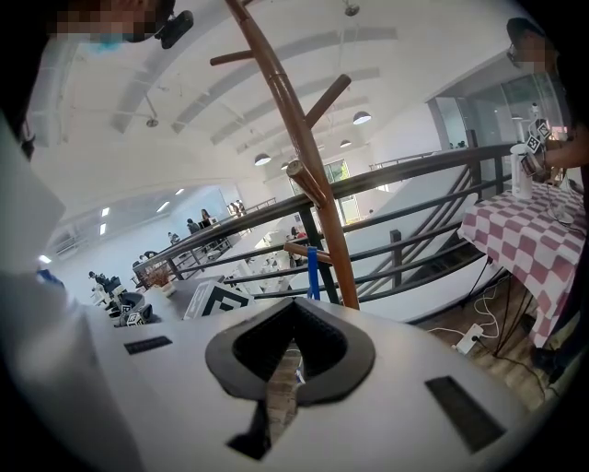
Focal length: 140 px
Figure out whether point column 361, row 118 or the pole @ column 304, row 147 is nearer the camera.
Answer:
The pole @ column 304, row 147.
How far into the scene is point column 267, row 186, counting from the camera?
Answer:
6.10 m.
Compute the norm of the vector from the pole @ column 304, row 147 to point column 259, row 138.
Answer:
5.48 m.
